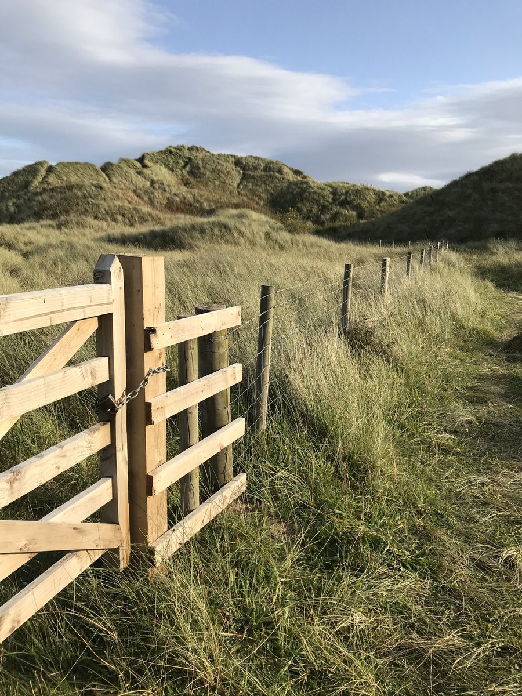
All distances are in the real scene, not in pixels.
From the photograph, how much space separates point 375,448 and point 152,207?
117 ft

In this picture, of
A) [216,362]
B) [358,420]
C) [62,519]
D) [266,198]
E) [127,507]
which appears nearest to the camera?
[62,519]

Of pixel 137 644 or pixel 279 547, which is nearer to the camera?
pixel 137 644

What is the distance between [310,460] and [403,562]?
0.91 metres

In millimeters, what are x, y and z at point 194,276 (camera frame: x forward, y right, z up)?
(9258, -1258, 1335)

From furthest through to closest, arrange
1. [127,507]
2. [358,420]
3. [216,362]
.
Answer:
[358,420] > [216,362] > [127,507]

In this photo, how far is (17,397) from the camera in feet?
5.65

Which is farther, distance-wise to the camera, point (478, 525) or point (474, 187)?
point (474, 187)

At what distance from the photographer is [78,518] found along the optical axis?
2113 millimetres

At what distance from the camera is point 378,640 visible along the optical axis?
237 cm

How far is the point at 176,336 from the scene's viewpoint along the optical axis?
254 centimetres

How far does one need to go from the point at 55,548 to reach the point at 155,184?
41.5 metres

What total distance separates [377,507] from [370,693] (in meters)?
1.26

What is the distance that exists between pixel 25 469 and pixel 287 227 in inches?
977

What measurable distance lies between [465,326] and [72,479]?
6915 millimetres

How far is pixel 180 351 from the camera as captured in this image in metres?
2.85

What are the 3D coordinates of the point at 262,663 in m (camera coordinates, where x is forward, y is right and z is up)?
(2.17, 0.01, -1.39)

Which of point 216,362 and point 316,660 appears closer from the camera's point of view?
point 316,660

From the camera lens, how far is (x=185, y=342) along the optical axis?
282 centimetres

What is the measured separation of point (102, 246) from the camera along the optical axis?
16.0 m

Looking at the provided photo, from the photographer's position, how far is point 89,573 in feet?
8.05

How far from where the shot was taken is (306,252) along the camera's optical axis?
1627cm

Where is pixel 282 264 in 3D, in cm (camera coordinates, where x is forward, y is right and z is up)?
(1125, 48, 191)
